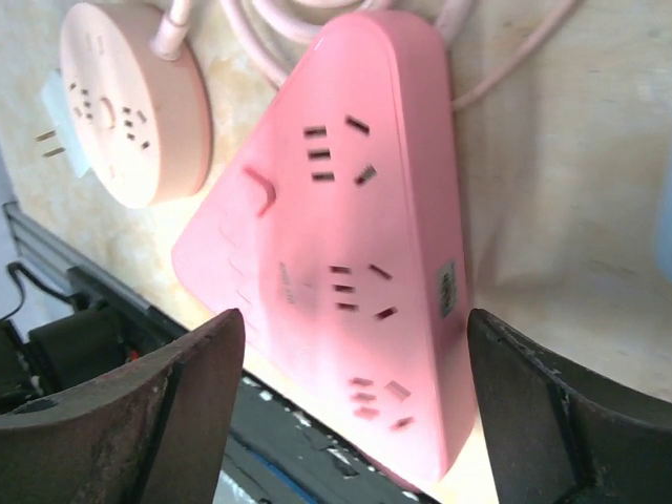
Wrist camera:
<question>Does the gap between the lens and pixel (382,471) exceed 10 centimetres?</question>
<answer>Yes.</answer>
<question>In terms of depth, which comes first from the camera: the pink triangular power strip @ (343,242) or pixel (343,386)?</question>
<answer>The pink triangular power strip @ (343,242).</answer>
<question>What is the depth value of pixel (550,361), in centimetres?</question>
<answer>~9.6 centimetres.</answer>
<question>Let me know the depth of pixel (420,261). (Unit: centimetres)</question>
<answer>~12.0 centimetres.</answer>
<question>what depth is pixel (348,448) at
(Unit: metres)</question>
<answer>~0.241 metres.</answer>
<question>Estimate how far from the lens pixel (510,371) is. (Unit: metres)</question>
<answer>~0.104 metres.</answer>
